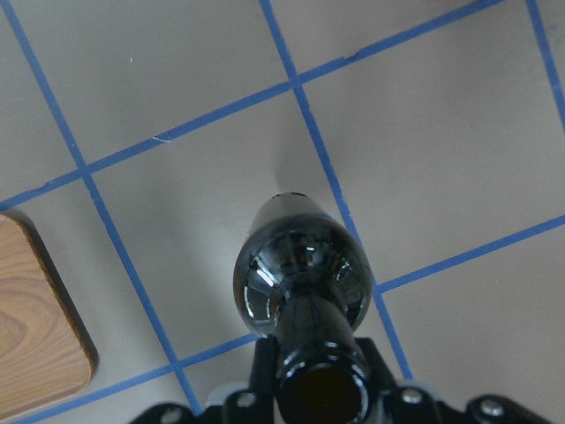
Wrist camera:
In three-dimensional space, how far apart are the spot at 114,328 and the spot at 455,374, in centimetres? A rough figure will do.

About 39 centimetres

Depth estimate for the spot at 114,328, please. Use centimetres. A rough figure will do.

About 46 centimetres

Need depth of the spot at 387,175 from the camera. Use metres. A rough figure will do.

About 0.43 metres

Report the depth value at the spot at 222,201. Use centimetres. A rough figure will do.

About 43 centimetres

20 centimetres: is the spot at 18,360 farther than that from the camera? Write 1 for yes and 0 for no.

1

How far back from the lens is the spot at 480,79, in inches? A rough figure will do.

About 16 inches

